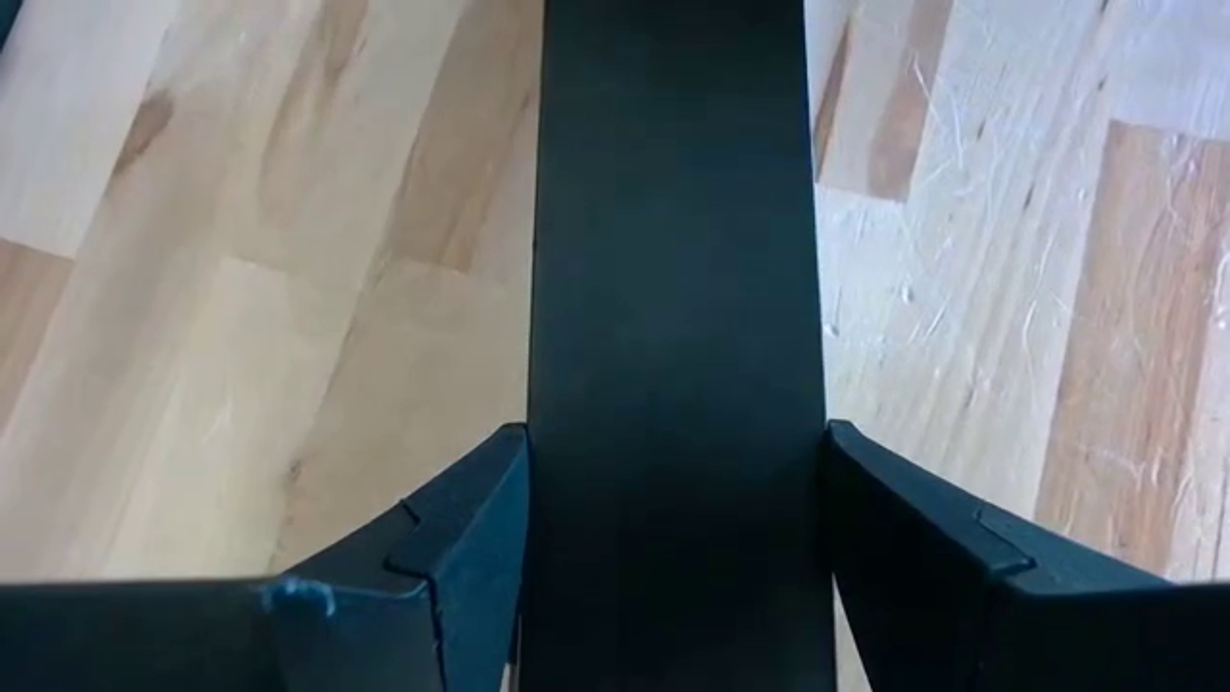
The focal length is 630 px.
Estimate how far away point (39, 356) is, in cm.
17.2
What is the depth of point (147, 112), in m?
0.181
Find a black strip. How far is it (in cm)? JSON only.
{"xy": [681, 598], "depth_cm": 9.2}
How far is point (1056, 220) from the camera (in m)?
0.151
